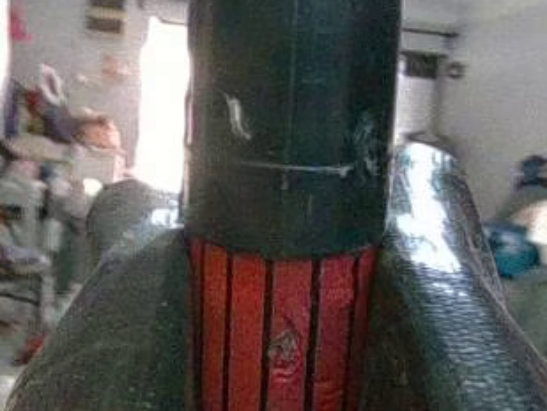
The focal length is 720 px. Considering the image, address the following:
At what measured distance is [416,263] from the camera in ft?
0.240

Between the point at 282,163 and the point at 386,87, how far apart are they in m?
0.014

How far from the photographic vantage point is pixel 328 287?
0.246 feet

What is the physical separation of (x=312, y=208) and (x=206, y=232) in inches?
0.45

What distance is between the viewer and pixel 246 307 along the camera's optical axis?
0.076 m

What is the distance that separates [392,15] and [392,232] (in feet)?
0.074

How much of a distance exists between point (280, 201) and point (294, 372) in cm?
1.9

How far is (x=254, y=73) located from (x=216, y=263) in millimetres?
20

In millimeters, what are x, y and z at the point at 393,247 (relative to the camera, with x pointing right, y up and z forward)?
(12, -4, 76)

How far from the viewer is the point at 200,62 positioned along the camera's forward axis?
72mm

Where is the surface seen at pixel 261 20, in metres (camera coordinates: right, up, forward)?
(-0.001, 0.017, 0.068)

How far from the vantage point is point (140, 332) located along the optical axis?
0.212 feet

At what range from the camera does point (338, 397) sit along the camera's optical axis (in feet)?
0.262

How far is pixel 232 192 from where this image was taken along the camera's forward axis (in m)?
0.072

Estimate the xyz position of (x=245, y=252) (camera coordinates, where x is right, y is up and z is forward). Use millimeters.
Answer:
(-3, -5, 74)

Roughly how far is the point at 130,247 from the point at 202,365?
16 mm

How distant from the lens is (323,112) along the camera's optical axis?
0.070m

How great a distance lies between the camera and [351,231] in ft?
0.244
